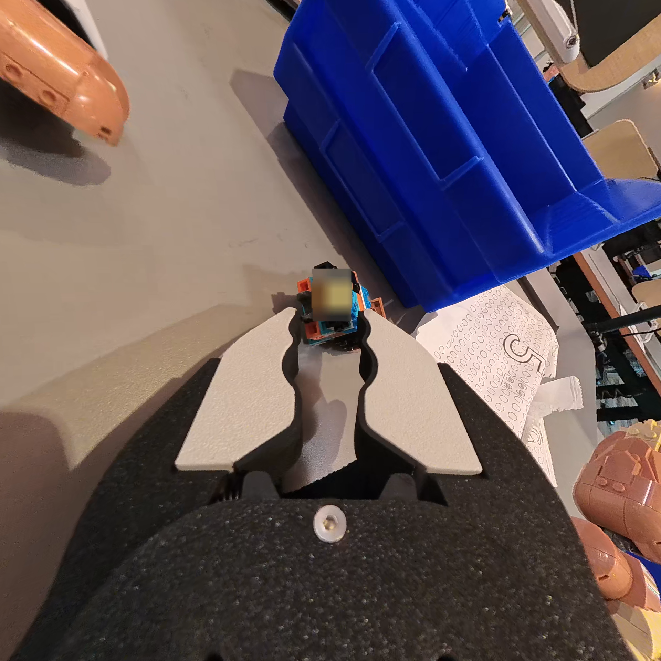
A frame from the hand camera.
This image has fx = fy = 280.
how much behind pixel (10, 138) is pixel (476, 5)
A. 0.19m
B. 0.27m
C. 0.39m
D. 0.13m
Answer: D
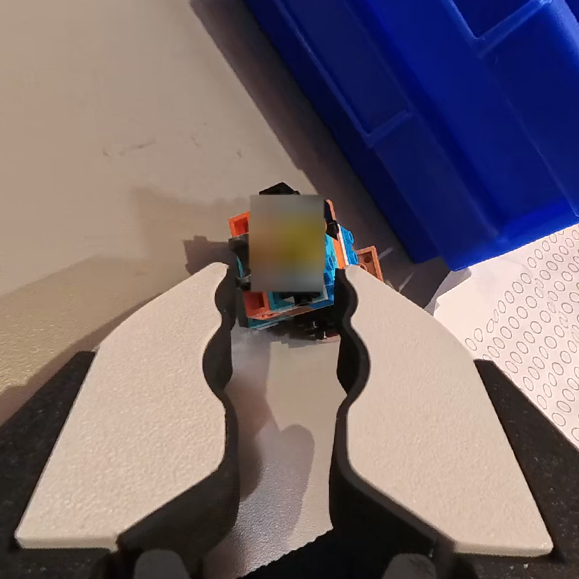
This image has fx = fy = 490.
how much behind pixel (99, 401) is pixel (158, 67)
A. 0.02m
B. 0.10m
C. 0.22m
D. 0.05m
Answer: B
